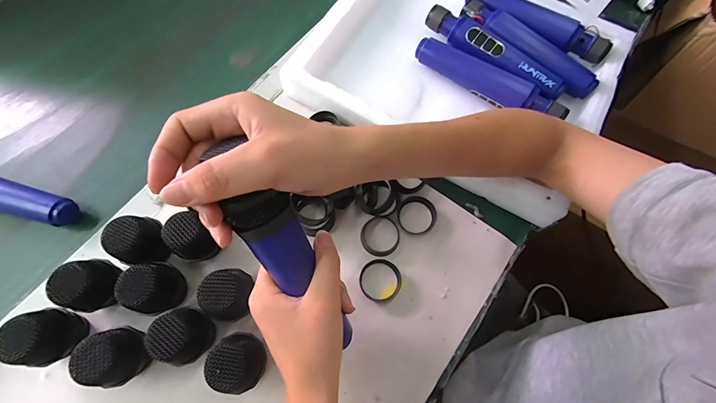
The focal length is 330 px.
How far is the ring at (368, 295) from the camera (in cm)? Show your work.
Edge pixels: (380, 259), (380, 303)
Physical size ≈ 4.7 cm
Size in pixels = 303 - 259 = 44 px
Depth = focal length · physical size / size in pixels = 330 · 4.7 / 44 = 35.2 cm
